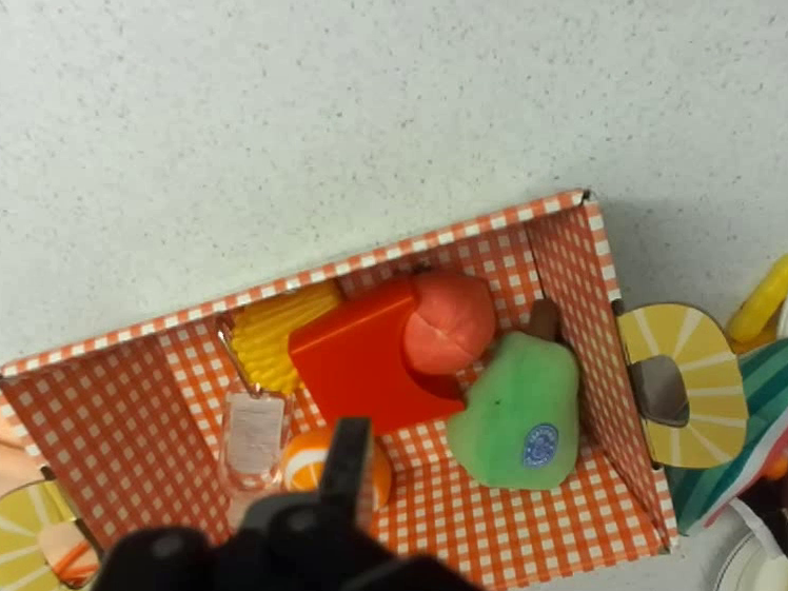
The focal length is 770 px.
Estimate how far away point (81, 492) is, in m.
0.364
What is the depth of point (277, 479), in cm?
44.9
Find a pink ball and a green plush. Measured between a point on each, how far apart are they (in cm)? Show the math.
Pink ball: pixel (449, 321), depth ≈ 36.5 cm
Green plush: pixel (517, 414), depth ≈ 38.2 cm
Offset across the image ≈ 5.7 cm
Depth offset = 38.2 - 36.5 = 1.7 cm
Distance = sqrt(offset across the image^2 + depth offset^2) = sqrt(5.7^2 + 1.7^2) = 5.9 cm
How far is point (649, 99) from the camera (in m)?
0.373
